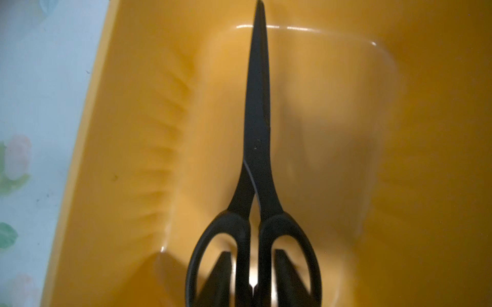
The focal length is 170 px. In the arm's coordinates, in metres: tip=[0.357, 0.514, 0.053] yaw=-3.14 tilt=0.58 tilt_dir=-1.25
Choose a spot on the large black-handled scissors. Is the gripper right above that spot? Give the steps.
Large black-handled scissors: pixel (231, 222)
Going straight down, the gripper lands at: (247, 255)
Error right in the picture ≈ -0.007 m
Error up in the picture ≈ 0.019 m
Picture right, in the arm's axes = (cos(yaw), sin(yaw)) = (cos(-3.14), sin(-3.14)) = (-1.000, -0.002)
Picture up, in the arm's axes = (-sin(yaw), cos(yaw)) = (0.002, -1.000)
Move = error right × picture right + error up × picture up = -0.007 × (-1.000, -0.002) + 0.019 × (0.002, -1.000) = (0.007, -0.019) m
New position = tip + move = (0.357, 0.514) + (0.007, -0.019) = (0.364, 0.495) m
Distance to move = √(0.007² + (-0.019)²) = 0.02025 m
Lined up (within 0.02 m)? 0.02025 ≥ 0.02, so no
